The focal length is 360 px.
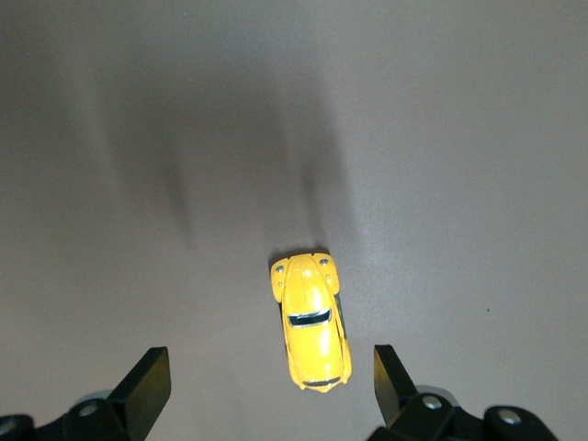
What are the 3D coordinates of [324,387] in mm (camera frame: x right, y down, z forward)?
(20, 114, 243)

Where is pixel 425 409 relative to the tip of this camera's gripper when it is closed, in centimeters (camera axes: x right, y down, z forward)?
(4.8, -0.6, -6.2)

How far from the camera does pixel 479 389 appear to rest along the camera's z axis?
0.274 m

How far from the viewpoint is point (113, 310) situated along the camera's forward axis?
0.271 m

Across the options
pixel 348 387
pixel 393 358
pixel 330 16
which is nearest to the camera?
pixel 393 358

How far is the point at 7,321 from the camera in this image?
0.899ft

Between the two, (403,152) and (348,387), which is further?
(348,387)

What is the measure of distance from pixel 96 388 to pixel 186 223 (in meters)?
0.156

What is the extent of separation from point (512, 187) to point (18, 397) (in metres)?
0.413

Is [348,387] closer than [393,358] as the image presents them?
No

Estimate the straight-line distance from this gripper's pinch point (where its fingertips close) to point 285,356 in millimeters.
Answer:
119

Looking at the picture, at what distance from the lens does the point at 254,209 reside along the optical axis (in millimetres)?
256

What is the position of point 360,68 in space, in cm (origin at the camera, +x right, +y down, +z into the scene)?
(4.3, -10.4, 23.9)

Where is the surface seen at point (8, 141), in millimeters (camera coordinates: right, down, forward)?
(-206, -57, 252)

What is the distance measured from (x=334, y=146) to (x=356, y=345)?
0.151 m

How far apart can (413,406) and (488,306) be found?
194 mm

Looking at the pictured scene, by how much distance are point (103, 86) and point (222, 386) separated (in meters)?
0.239

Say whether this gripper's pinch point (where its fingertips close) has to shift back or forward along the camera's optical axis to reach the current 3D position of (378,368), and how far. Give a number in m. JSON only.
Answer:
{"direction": "back", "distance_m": 0.024}

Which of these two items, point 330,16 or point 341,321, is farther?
point 341,321

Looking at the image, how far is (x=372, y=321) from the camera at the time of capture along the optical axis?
26.8cm

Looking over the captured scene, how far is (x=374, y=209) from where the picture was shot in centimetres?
25.4

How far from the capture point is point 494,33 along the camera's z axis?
0.234m

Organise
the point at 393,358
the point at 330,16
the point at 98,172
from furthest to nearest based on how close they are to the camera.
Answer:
1. the point at 98,172
2. the point at 330,16
3. the point at 393,358

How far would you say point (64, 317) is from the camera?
273mm

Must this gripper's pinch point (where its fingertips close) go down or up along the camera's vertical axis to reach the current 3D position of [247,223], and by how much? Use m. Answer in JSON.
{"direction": "up", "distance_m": 0.058}

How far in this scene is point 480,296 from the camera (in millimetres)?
263
